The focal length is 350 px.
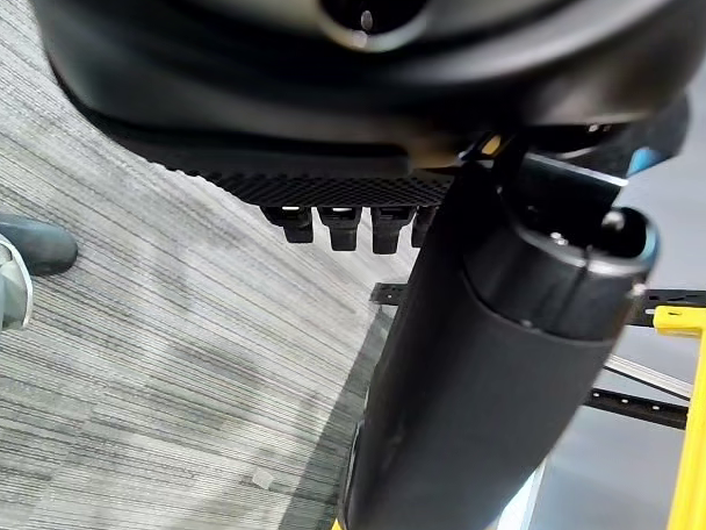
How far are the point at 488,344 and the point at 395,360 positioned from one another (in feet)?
0.076

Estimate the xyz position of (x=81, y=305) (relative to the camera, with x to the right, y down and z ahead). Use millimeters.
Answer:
(-365, 54, 489)

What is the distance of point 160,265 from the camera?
1.770ft

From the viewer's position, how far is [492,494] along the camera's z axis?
7.6 centimetres

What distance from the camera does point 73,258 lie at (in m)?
0.480

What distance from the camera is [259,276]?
0.627 meters

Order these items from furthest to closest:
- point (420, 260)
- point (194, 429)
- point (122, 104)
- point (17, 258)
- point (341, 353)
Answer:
point (341, 353)
point (194, 429)
point (17, 258)
point (420, 260)
point (122, 104)

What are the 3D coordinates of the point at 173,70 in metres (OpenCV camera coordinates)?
(-0.024, -0.026, 0.049)

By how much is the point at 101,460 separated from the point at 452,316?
0.632m

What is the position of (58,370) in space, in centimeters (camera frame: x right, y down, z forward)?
(-38.8, 13.9, 47.6)

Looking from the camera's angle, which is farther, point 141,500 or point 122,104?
point 141,500

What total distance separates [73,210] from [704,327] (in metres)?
0.789

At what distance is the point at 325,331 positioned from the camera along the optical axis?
71.3cm

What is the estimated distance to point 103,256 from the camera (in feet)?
1.647

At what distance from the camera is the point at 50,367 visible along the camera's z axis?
472 mm

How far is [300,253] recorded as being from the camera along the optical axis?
0.672 meters

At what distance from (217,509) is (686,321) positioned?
739 millimetres

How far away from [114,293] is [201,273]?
0.116 meters

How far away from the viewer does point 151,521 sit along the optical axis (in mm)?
537

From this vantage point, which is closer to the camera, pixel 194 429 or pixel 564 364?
pixel 564 364

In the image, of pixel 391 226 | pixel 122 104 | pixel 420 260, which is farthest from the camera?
pixel 391 226

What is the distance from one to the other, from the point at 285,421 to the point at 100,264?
40.2 centimetres
